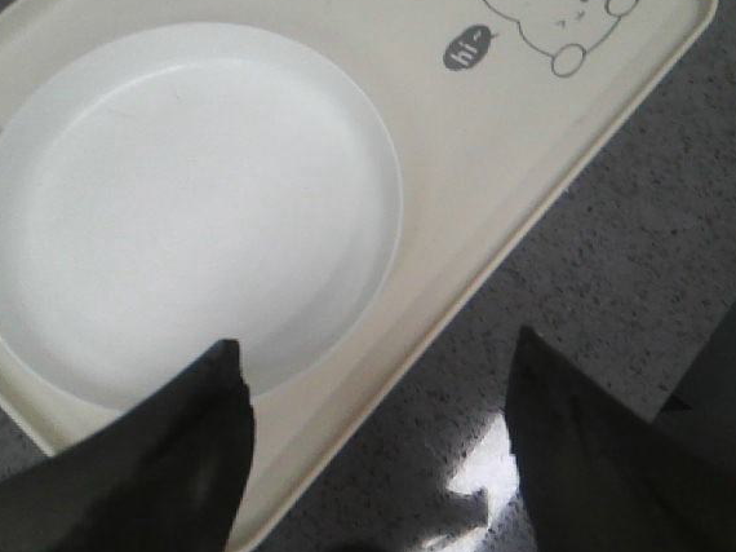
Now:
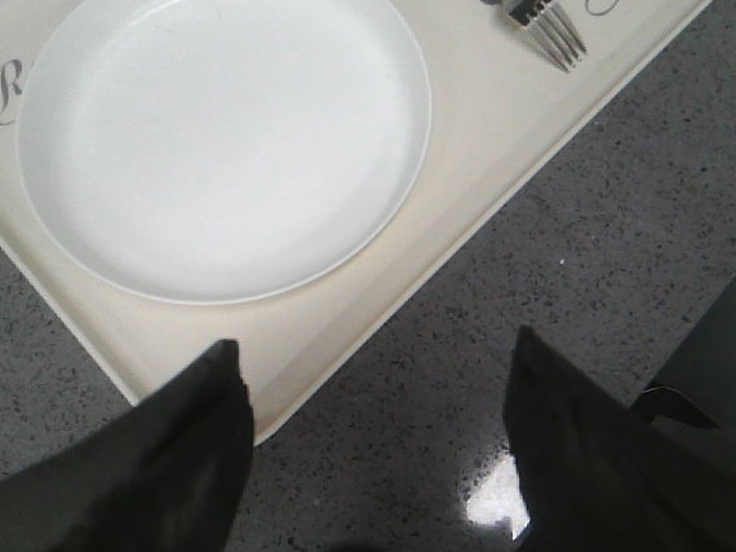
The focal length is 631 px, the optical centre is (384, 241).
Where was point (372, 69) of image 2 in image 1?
[340, 143]
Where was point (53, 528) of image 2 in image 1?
on the gripper
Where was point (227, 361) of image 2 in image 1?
on the gripper
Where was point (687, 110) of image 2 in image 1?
[656, 171]
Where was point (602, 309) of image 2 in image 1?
hidden
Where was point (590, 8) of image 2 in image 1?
[556, 69]
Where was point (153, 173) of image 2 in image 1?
[119, 267]
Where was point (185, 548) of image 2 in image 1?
on the gripper
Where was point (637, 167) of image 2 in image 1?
[609, 234]
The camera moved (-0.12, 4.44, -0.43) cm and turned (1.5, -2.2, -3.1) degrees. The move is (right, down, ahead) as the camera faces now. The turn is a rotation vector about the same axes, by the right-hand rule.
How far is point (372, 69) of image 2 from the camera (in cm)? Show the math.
Match in image 1: (340, 143)
Lens distortion: small
Corrected for the turn = (340, 143) rotated by (-1.5, 2.2, 3.1) degrees = (369, 158)
Disparity in y = 158 - 69 = 89 px
Pixels from centre = 158 - 241 = -83 px
Depth = (focal length * move down - pixels from centre * move ahead) / disparity = (631 * 4.44 - (-83) * (-0.43)) / 89 = (2801.64 - 35.69) / 89 = 2765.95 / 89 = 31.1 cm
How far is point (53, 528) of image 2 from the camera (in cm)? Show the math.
Match in image 1: it moves with the camera, so can't triangulate
Depth by eye ~ 6.2 cm
